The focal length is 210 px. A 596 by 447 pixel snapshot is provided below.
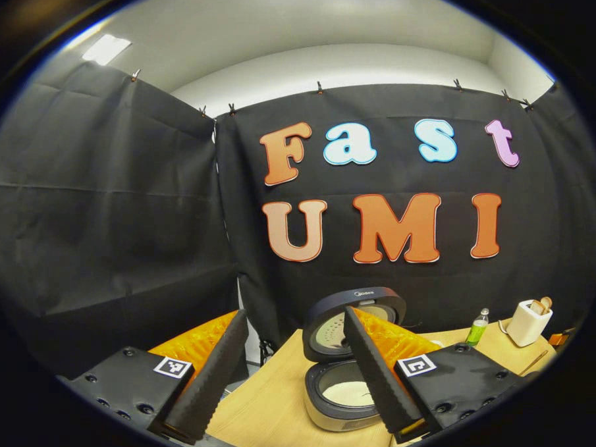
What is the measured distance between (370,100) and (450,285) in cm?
105.5

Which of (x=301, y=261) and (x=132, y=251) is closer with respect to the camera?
(x=132, y=251)

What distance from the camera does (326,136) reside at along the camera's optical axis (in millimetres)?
913

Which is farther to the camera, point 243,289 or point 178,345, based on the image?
point 243,289

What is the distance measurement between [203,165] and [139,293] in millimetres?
785

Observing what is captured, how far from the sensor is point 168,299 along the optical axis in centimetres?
65.8

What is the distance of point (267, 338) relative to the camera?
1138 mm

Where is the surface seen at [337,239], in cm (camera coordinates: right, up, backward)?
(17.3, -8.2, -90.7)

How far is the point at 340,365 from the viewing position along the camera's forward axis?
39.6 cm

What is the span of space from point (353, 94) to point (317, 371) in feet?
4.173

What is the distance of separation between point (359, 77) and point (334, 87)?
178 millimetres

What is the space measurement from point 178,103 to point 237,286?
119.4 cm

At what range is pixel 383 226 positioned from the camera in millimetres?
826

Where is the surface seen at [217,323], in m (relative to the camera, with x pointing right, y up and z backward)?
(-0.053, -0.076, -0.119)

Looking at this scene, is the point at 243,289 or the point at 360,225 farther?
the point at 243,289

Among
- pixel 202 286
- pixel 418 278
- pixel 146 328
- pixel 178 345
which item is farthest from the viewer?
pixel 202 286

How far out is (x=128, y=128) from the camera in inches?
20.88

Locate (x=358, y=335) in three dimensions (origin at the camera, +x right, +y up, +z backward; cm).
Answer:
(3.9, -8.1, -11.3)

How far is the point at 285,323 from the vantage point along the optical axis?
113.7 centimetres

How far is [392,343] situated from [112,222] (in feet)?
2.547

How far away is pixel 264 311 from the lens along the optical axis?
1.133 metres

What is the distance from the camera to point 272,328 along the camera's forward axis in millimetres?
1143

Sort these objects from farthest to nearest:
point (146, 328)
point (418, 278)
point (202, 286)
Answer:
point (202, 286), point (418, 278), point (146, 328)
